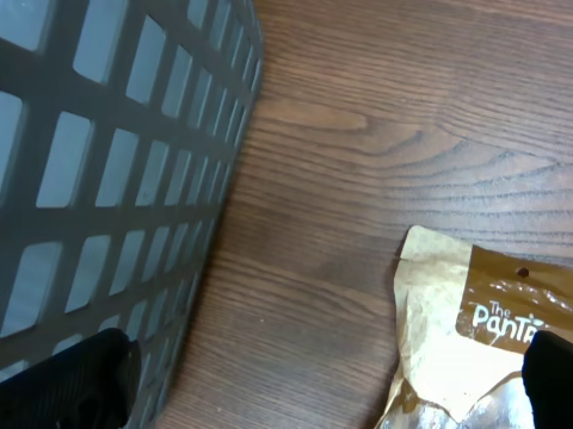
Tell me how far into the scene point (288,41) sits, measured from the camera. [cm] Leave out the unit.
28.6
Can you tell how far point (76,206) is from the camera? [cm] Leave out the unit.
12.6
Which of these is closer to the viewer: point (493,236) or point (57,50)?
point (57,50)
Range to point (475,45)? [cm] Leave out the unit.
25.6
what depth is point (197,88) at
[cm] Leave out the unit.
18.3
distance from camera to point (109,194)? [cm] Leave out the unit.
14.1
